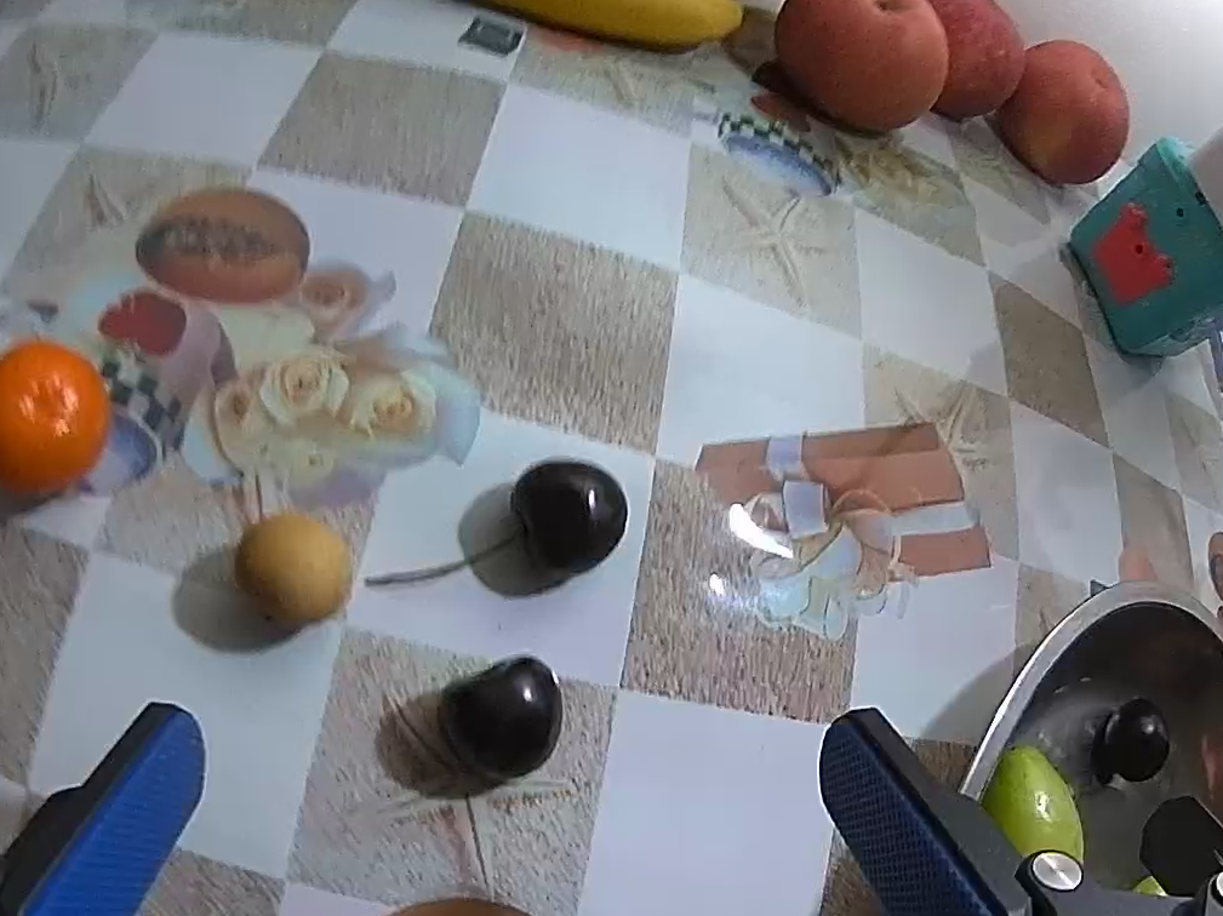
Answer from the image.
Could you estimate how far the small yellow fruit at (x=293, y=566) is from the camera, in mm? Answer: It's roughly 149 mm from the lens.
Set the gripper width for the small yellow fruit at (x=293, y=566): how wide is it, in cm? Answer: Just about 2.5 cm.
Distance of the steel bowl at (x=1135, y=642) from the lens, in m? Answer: It's 0.184 m away.
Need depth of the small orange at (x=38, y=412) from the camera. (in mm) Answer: Approximately 143 mm.
